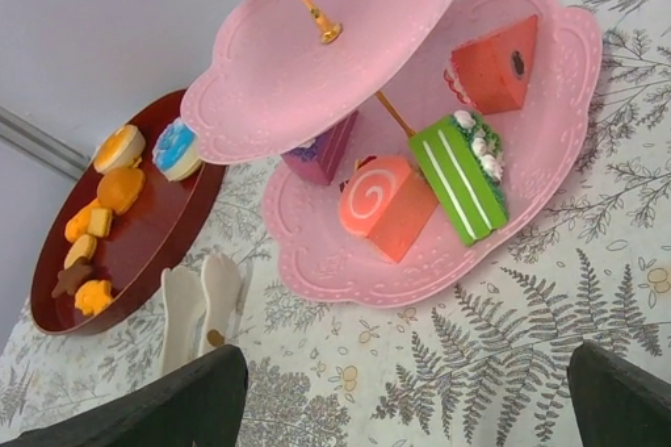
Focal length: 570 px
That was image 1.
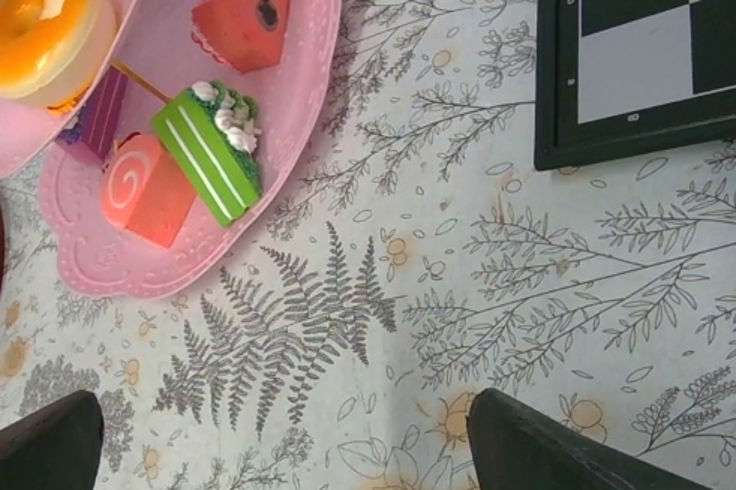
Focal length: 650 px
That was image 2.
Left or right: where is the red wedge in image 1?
right

